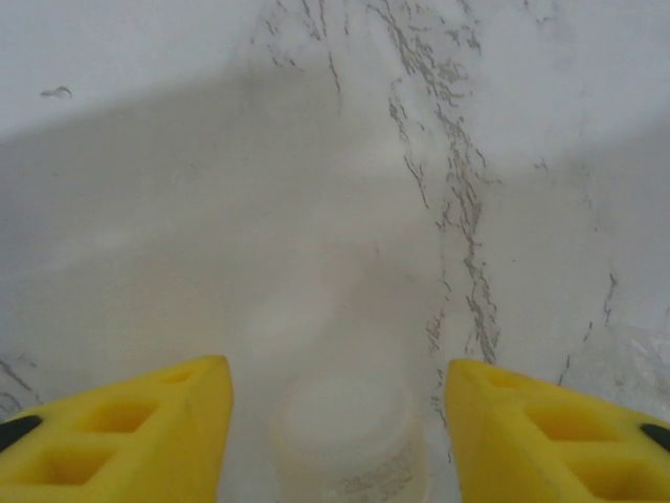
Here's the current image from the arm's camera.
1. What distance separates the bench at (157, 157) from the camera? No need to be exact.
~87 millimeters.
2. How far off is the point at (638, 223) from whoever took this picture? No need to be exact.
~132 millimeters.
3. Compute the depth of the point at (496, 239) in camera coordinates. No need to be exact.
~117 millimeters.
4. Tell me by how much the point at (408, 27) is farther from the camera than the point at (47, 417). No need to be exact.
~31 millimeters.
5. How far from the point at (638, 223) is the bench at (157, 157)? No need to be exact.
~145 millimeters.
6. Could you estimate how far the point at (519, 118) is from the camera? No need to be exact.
~111 millimeters.
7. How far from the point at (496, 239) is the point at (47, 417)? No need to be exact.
~111 millimeters.
